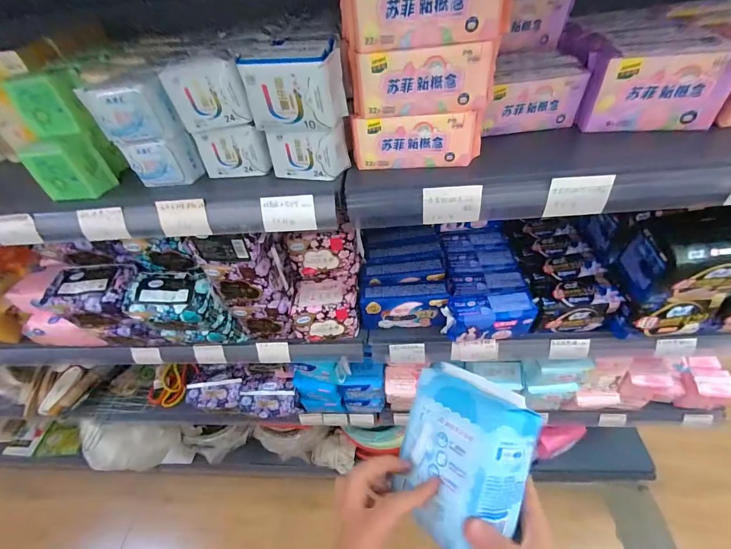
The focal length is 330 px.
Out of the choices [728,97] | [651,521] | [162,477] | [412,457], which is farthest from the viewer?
[162,477]

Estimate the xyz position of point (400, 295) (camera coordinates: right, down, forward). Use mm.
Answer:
(67, 40, 631)

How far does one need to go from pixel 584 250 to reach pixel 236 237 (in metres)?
0.651

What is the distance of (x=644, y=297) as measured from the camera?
0.531m

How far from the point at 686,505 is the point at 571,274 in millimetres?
1325

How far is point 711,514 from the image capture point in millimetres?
1195

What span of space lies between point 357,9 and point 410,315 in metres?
0.486

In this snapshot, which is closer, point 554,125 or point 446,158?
point 446,158

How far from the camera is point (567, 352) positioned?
2.093ft

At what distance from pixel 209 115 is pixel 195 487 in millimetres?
1537

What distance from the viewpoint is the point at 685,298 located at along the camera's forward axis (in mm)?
518

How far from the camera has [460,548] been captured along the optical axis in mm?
233

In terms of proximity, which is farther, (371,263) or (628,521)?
(628,521)

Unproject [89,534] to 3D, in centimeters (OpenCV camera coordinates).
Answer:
(-109.6, 103.0, 132.1)

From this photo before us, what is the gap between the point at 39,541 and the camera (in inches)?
54.84

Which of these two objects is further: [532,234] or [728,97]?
[532,234]

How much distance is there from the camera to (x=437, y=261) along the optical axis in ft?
2.248

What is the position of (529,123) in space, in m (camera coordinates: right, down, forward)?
(0.231, -0.212, 0.469)

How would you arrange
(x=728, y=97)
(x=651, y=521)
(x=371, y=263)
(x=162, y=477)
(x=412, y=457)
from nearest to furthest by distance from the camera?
(x=412, y=457) → (x=728, y=97) → (x=371, y=263) → (x=651, y=521) → (x=162, y=477)

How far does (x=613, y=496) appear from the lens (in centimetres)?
119.7

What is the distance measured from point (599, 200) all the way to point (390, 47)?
0.986ft

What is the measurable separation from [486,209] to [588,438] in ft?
3.928

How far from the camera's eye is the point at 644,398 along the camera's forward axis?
0.804 m
